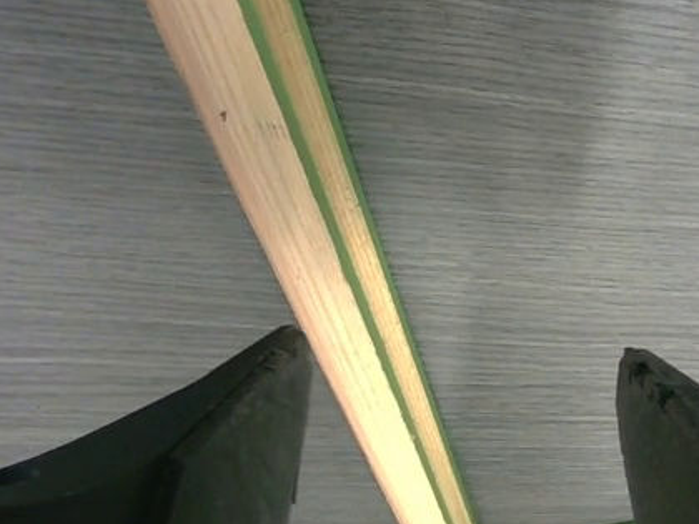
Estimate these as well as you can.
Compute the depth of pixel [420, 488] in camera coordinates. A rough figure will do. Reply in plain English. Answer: Close to 22 cm.
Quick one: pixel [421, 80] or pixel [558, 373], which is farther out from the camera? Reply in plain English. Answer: That's pixel [558, 373].
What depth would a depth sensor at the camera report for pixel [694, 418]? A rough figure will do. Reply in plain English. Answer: The depth is 9 cm.
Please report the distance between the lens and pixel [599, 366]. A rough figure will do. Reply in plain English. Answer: Pixel [599, 366] sits about 21 cm away.
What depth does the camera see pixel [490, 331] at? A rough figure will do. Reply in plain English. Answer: About 20 cm.
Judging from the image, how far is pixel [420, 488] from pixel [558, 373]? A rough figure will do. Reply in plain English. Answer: Around 6 cm.
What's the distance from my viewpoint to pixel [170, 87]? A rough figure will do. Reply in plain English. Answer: Looks like 16 cm.
